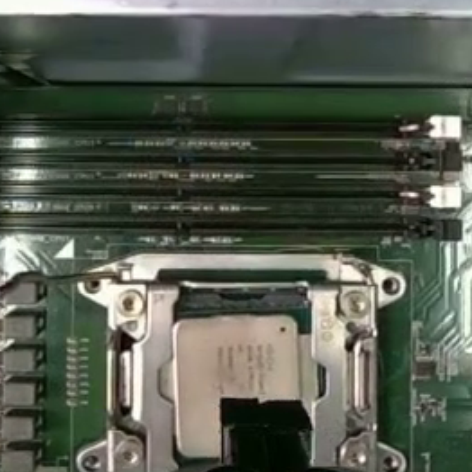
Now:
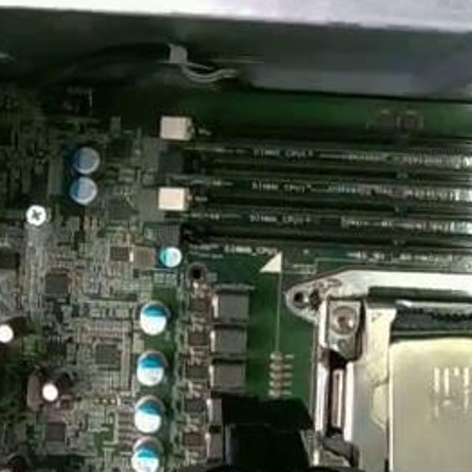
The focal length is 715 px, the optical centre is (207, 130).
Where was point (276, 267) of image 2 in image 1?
[69, 253]
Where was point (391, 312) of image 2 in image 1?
[174, 293]
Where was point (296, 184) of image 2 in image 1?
[85, 172]
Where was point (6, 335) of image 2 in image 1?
out of view
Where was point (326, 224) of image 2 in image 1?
[116, 210]
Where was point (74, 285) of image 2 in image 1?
out of view
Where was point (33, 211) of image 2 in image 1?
out of view
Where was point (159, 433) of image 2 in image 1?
out of view
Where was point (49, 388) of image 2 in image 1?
out of view
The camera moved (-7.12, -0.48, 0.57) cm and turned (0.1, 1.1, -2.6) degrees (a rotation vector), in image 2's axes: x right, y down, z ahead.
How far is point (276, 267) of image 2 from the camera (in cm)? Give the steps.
Same point in image 1: (69, 253)
Lens distortion: small
Corrected for the turn = (69, 253) rotated by (-0.1, -1.1, 2.6) degrees = (49, 248)
Disparity in x = 49 - 276 = -227 px
Pixels from centre = 49 - 207 = -158 px
Depth = (focal length * move right - pixels from centre * move ahead) / disparity = (715 * (-7.12) - (-158) * 0.57) / (-227) = (-5090.8 - (-90.06)) / (-227) = -5000.74 / (-227) = 22.0 cm
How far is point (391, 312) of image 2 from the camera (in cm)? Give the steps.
Same point in image 1: (174, 293)
Lens distortion: small
Corrected for the turn = (174, 293) rotated by (-0.1, -1.1, 2.6) degrees = (153, 293)
Disparity in x = 153 - 391 = -238 px
Pixels from centre = 153 - 207 = -54 px
Depth = (focal length * move right - pixels from centre * move ahead) / disparity = (715 * (-7.12) - (-54) * 0.57) / (-238) = (-5090.8 - (-30.78)) / (-238) = -5060.02 / (-238) = 21.3 cm
